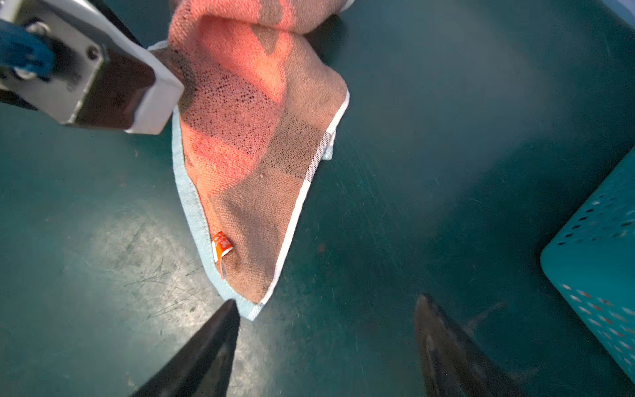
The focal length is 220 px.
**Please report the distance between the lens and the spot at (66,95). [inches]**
around 3.4 in

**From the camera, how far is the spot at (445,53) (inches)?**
around 9.2 in

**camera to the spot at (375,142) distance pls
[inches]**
around 8.2 in

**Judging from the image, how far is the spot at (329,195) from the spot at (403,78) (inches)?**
around 5.3 in

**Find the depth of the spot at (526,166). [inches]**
around 8.6 in

